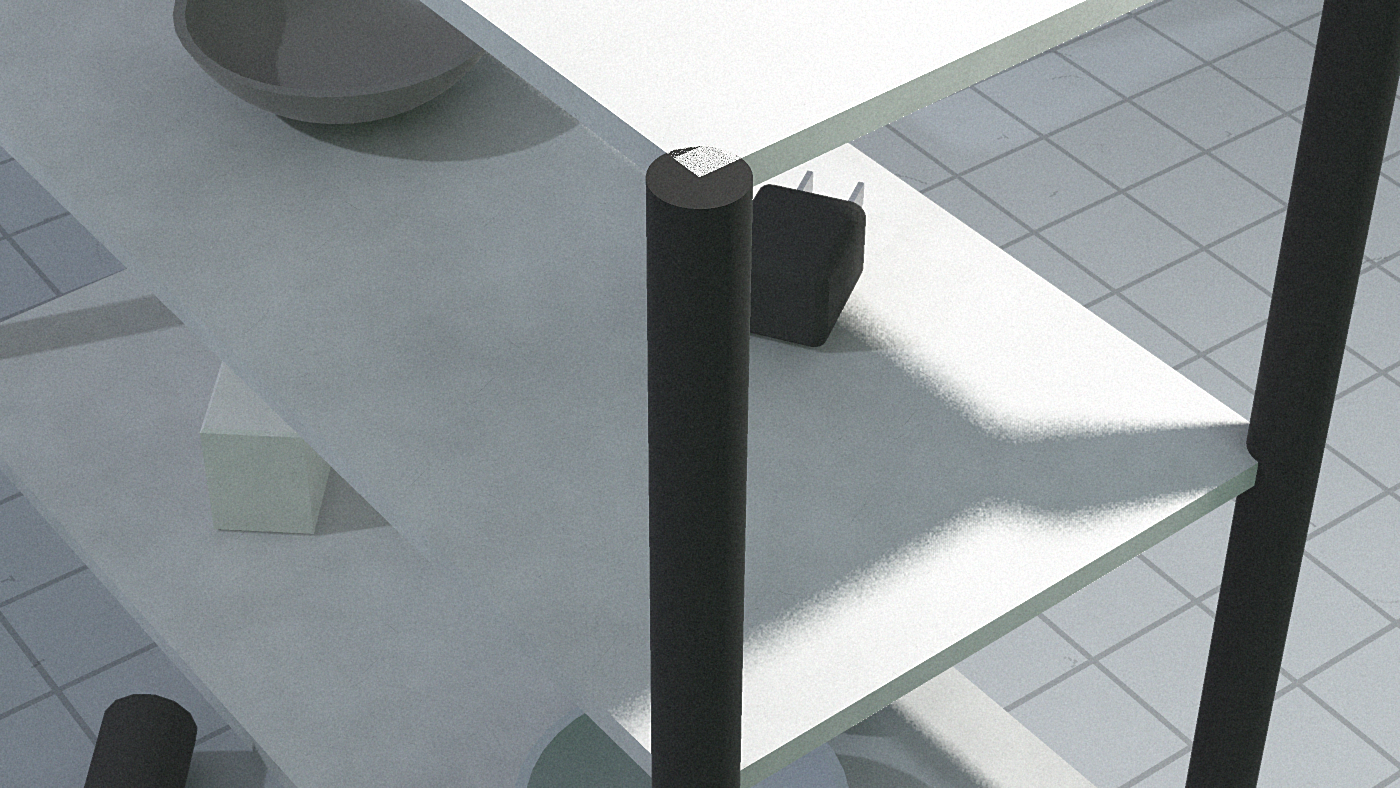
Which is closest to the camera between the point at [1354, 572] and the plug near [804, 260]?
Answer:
plug near [804, 260]
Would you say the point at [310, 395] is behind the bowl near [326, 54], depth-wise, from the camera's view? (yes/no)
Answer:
no
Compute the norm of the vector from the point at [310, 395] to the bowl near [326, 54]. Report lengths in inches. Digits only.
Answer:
5.2
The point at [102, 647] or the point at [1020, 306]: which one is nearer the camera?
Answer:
point at [1020, 306]
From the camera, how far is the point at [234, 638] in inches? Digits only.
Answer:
29.7
